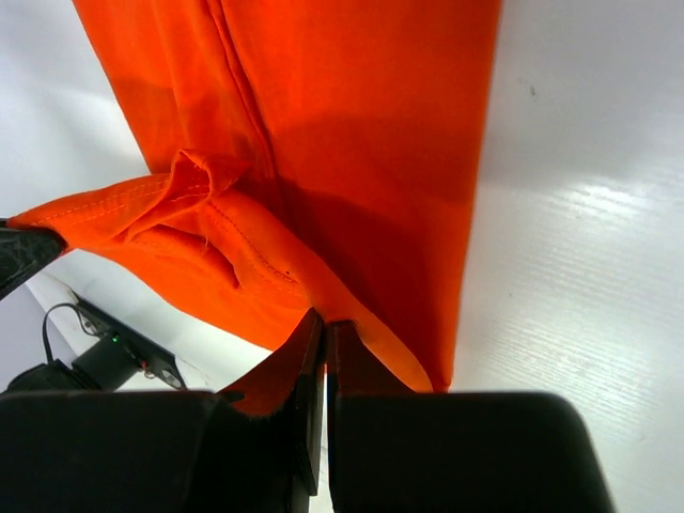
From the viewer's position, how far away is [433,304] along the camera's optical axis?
0.631 feet

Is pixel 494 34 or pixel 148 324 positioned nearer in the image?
pixel 494 34

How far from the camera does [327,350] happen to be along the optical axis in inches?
4.20

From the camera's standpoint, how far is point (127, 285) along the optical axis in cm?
43.3

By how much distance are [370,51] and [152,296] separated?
35.2cm

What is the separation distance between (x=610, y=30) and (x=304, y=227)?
137 mm

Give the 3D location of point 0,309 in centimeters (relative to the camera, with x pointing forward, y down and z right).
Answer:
(68.0, 8.1, -55.9)

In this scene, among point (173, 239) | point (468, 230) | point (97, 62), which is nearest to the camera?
point (468, 230)

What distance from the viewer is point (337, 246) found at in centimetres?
20.0

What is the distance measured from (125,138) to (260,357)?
19.4 cm

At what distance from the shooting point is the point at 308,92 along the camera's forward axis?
0.16 metres

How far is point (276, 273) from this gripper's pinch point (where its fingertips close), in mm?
26

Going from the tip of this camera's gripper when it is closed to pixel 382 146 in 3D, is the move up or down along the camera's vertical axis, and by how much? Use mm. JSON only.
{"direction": "up", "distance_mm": 61}

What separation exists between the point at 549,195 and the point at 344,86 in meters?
0.08

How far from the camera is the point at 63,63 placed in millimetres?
251

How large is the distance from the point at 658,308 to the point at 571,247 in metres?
0.04

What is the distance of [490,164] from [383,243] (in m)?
0.06

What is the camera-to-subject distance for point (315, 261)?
153 millimetres

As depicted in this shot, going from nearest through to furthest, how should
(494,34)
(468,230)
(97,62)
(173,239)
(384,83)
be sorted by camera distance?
(494,34), (384,83), (468,230), (173,239), (97,62)

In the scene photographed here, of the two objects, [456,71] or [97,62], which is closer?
[456,71]

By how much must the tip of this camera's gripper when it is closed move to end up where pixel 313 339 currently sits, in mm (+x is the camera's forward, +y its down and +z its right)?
(-39, 1, -3)

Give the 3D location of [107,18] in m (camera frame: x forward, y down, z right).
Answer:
(0.199, -0.115, -0.113)

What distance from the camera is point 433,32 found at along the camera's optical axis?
124 mm

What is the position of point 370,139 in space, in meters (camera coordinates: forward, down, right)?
(0.158, -0.045, 0.010)

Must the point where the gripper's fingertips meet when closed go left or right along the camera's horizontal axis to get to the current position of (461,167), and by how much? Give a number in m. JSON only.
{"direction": "right", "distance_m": 0.046}

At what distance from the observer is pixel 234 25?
0.512ft

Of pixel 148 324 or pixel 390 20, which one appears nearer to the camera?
pixel 390 20
